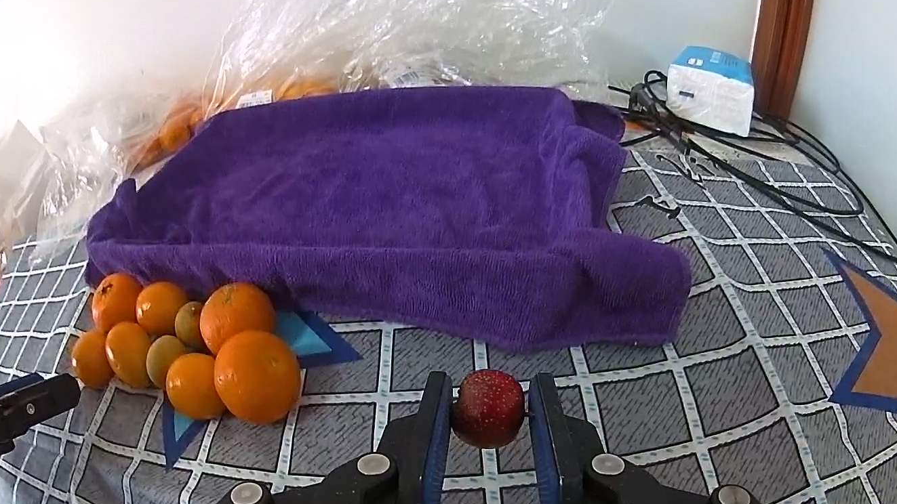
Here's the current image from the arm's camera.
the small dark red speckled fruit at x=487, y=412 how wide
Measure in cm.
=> 1.8 centimetres
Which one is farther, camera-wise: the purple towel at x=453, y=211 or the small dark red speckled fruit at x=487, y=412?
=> The purple towel
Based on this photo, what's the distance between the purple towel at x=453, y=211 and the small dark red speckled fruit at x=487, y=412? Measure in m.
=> 0.161 metres
